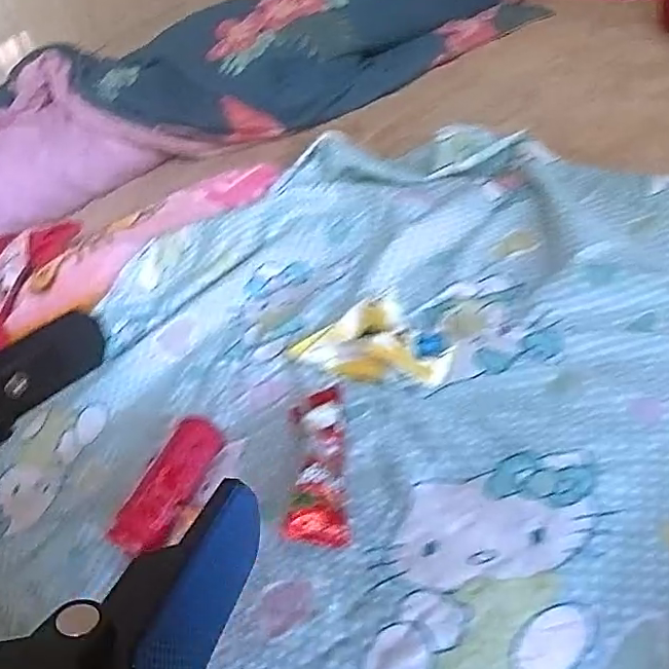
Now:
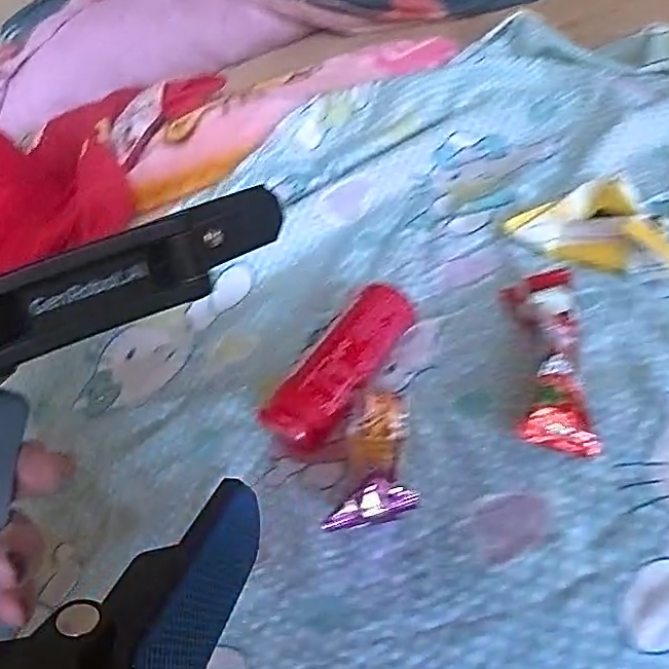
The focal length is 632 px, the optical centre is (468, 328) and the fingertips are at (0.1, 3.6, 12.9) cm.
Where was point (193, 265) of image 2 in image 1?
out of view
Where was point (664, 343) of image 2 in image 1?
[414, 441]
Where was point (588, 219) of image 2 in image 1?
[357, 338]
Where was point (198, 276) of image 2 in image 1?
out of view
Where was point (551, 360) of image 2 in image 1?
[307, 470]
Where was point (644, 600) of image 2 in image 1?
[382, 658]
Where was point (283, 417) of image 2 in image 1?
[123, 535]
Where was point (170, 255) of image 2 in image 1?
out of view
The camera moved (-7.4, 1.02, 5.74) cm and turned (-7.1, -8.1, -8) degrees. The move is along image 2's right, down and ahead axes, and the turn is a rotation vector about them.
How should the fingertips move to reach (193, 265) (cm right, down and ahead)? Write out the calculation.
Match in image 1: out of view, so can't triangulate
Depth by eye ≈ 13.5 cm
Right of the camera ≈ -6.3 cm
Down from the camera ≈ -1.4 cm
Offset = (right, down, depth) - fingertips = (-6.3, -1.4, 13.5) - (0.1, 3.6, 12.9) = (-6.4, -5.0, 0.6) cm
Between the fingers? no
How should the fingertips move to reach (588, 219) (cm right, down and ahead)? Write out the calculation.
Match in image 1: (357, 338)
Lens distortion: small
With the camera's turn undone = (357, 338) rotated by (7.1, 8.1, 8) degrees = (452, 251)
Disparity in x = 452 - 588 = -136 px
Pixels from centre = 452 - 468 = -16 px
Depth = (focal length × move right - pixels from centre × move ahead) / disparity = (632 × (-7.4) - (-16) × 5.74) / (-136) = (-4676.8 - (-91.84)) / (-136) = -4584.96 / (-136) = 33.7 cm
Right of the camera ≈ 6.6 cm
Down from the camera ≈ -6.0 cm
Offset = (right, down, depth) - fingertips = (6.6, -6.0, 33.7) - (0.1, 3.6, 12.9) = (6.5, -9.6, 20.8) cm
Between the fingers? no
